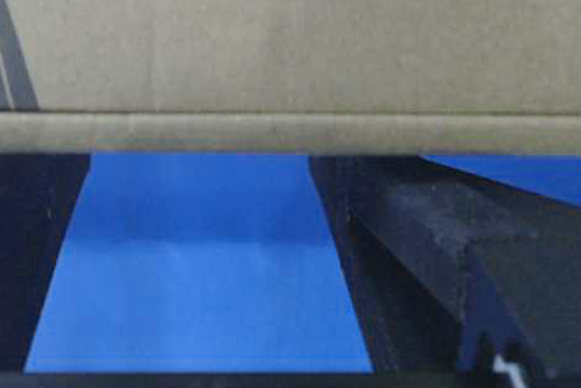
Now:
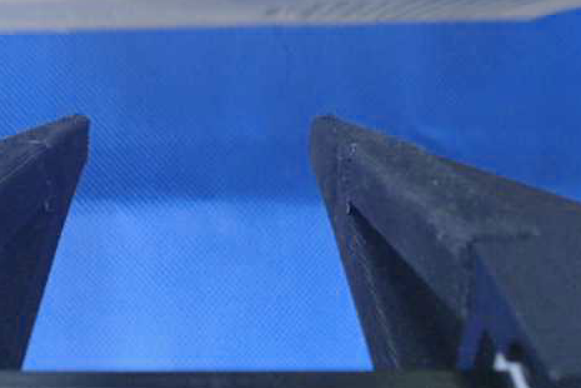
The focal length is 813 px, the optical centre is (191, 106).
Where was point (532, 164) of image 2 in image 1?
hidden
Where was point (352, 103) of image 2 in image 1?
hidden
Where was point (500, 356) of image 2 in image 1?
on the gripper
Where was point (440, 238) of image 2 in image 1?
on the gripper
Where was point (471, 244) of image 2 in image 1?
on the gripper
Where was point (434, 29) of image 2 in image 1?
hidden
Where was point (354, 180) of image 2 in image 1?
on the gripper
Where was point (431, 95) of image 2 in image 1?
hidden
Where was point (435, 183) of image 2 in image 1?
on the gripper
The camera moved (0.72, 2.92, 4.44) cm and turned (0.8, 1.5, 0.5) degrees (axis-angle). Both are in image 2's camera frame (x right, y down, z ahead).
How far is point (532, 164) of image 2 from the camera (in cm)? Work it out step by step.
Same point in image 1: hidden, so can't triangulate
Estimated depth ~ 24.1 cm
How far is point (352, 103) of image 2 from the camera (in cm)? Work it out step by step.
Same point in image 1: hidden, so can't triangulate
Estimated depth ~ 23.8 cm
